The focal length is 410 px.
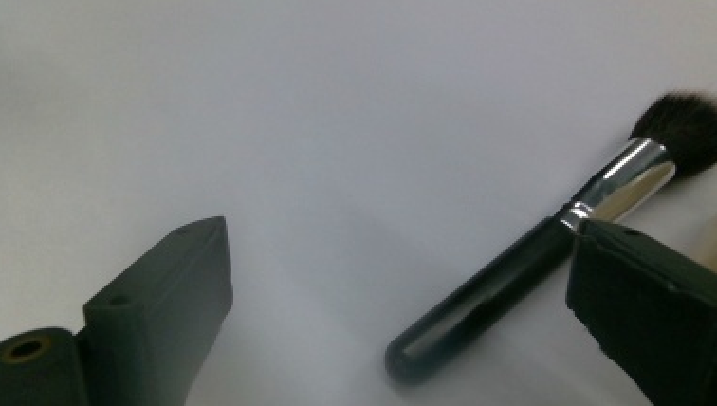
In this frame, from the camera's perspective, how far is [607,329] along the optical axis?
0.083 m

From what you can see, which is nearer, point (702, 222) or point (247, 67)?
point (702, 222)

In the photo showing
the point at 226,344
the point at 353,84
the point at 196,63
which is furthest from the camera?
the point at 196,63

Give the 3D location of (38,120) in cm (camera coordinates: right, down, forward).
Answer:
(-18.1, -4.7, 23.4)

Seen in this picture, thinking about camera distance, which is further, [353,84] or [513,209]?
[353,84]

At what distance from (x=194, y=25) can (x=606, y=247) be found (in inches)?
10.60

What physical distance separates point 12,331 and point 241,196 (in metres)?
0.106

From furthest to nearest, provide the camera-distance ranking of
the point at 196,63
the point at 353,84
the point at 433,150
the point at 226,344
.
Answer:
the point at 196,63, the point at 353,84, the point at 433,150, the point at 226,344

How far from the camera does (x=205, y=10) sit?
27.2cm

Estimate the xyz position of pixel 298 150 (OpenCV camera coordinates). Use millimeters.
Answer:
(-29, -25, 199)

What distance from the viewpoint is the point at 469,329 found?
0.437 feet

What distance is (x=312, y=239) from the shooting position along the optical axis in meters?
0.172

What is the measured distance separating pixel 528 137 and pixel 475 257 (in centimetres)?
6.6

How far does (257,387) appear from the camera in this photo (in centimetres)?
14.3

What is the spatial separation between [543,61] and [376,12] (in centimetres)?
10.2

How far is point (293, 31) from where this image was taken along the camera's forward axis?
0.819 feet

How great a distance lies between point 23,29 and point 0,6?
0.150 feet

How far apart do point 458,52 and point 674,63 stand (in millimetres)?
104

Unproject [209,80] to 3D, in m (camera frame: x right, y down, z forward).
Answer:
(-0.084, -0.069, 0.234)

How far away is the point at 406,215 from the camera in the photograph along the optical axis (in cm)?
17.3

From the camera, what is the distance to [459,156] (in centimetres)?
18.5

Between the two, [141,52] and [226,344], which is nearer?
[226,344]

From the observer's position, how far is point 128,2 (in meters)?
0.289
